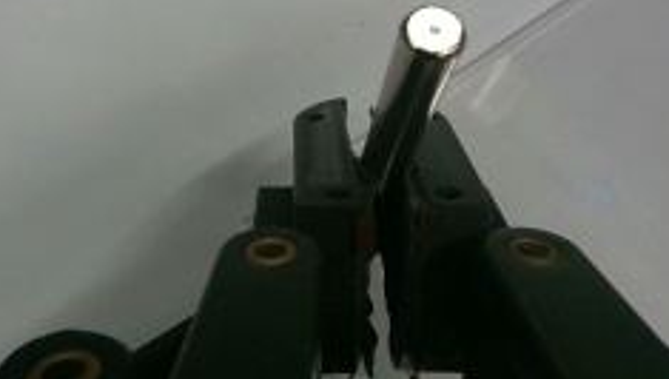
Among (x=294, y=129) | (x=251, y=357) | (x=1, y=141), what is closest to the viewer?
(x=251, y=357)

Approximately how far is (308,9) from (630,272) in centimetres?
8.8

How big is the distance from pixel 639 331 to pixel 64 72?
0.12 m

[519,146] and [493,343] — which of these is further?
[519,146]

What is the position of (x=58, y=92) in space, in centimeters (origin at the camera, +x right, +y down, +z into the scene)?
(-5.8, -2.0, 12.6)

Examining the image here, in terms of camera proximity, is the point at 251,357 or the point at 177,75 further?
the point at 177,75

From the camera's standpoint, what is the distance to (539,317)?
65mm

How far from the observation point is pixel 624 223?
0.427ft

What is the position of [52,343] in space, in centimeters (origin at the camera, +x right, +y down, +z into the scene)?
(-2.9, 1.6, 6.4)

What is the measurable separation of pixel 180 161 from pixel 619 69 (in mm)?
102

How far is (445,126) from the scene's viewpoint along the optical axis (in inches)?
3.83

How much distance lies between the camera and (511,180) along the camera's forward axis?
13.1 cm

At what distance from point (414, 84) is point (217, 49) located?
0.237 ft

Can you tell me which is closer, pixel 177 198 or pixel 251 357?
pixel 251 357

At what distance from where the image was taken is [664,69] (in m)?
0.15

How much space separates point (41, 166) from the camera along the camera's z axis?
120 mm

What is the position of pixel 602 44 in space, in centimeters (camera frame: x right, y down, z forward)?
(6.4, -3.5, 14.8)

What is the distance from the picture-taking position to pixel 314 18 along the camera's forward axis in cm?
14.1

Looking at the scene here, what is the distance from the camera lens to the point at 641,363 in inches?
2.33

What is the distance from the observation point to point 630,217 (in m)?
0.13

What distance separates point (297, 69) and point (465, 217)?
67 millimetres

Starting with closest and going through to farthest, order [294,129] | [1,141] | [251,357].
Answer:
1. [251,357]
2. [294,129]
3. [1,141]

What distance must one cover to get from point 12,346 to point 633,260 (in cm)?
11.8
